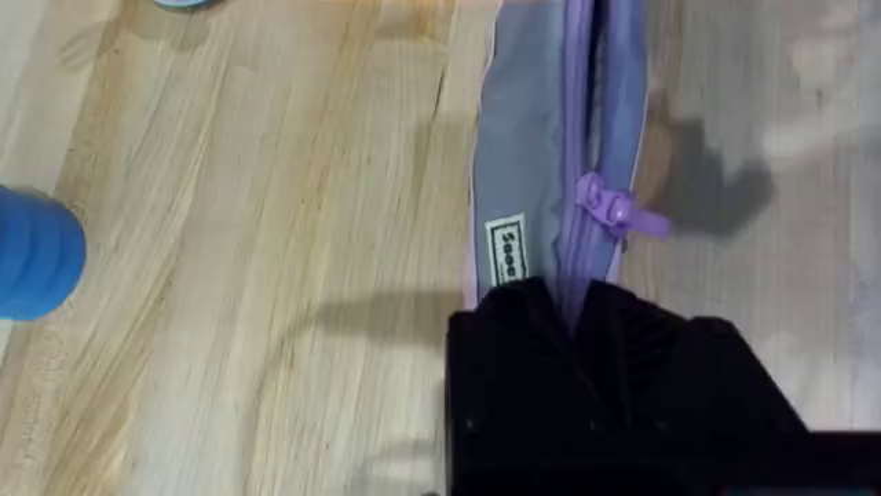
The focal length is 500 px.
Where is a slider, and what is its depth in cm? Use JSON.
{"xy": [614, 211], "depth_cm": 18.2}
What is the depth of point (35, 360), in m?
0.292
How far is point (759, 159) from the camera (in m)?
0.274
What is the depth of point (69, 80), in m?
0.327
